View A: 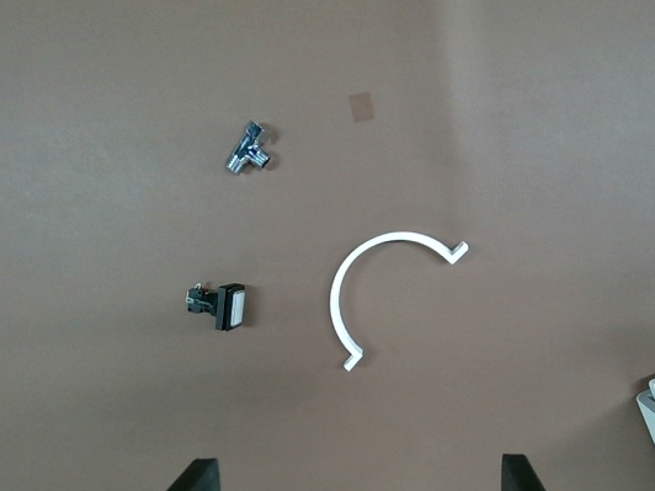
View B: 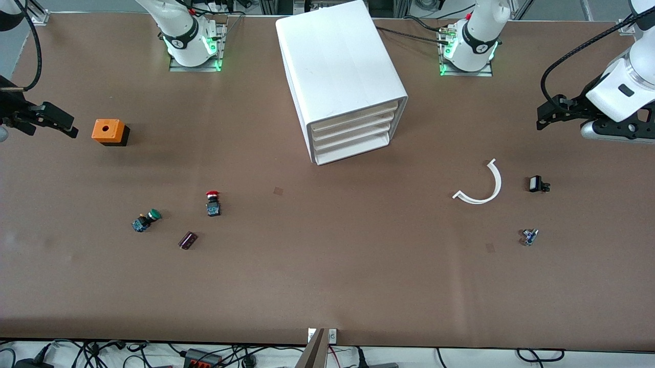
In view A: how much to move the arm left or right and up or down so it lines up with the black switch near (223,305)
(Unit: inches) left 7.0 / up 0.3
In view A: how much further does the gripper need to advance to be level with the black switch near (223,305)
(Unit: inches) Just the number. 14.5
